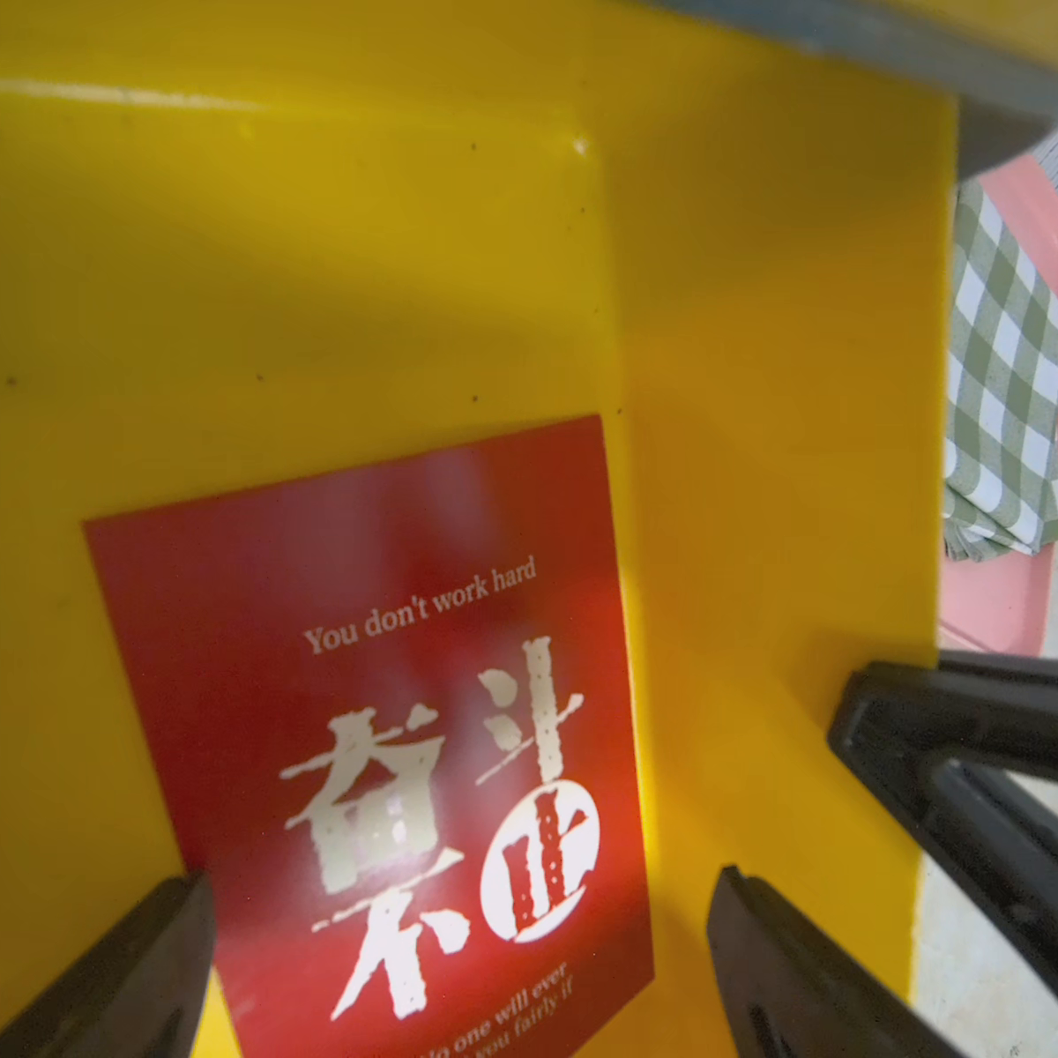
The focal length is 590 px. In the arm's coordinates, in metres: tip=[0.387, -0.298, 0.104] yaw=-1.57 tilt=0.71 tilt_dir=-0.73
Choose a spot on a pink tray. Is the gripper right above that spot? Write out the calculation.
Pink tray: at (991, 592)
Spot straight below the gripper: (406, 859)
Offset right in the picture ≈ 0.423 m
Offset up in the picture ≈ 0.042 m
Picture right, in the arm's axes = (cos(yaw), sin(yaw)) = (cos(-1.57), sin(-1.57)) = (0.001, -1.000)
Picture up, in the arm's axes = (-sin(yaw), cos(yaw)) = (1.000, 0.001)
Move = offset right × picture right + offset up × picture up = 0.423 × (0.001, -1.000) + 0.042 × (1.000, 0.001) = (0.042, -0.423) m
New position = tip + move = (0.387, -0.298) + (0.042, -0.423) = (0.429, -0.721) m
Distance to move = √(0.042² + (-0.423)²) = 0.425 m
Lined up (within 0.02 m)? 0.425 ≥ 0.02, so no
